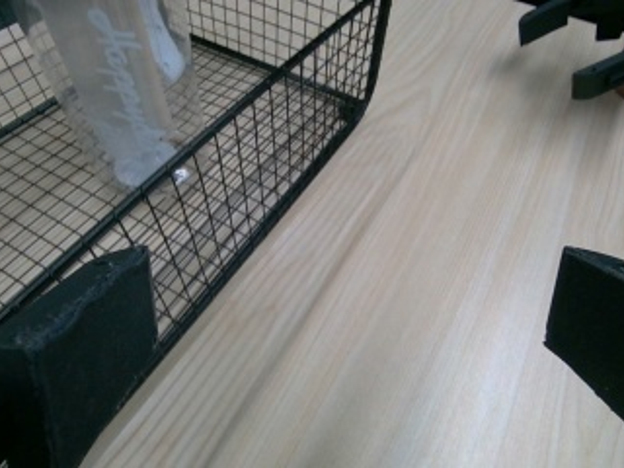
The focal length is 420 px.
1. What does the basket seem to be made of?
Black metal wire
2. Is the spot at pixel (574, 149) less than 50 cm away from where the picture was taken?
yes
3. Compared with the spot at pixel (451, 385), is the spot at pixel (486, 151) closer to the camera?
no
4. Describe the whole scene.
A black wire mesh basket stands on a pale surface with a wood grain, and a clear bottle with white lettering is inside it. Dark gripper fingers show at the left and right edges, and some other dark objects are in the top right corner.
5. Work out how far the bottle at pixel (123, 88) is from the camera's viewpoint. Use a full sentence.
The distance between the camera and the bottle at pixel (123, 88) comes out to 19.9 cm.
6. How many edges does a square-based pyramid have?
Eight edges
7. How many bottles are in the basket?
There is one bottle in the basket.
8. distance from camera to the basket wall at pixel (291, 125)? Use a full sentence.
In camera coordinates, the basket wall at pixel (291, 125) has a depth of 32.4 cm.
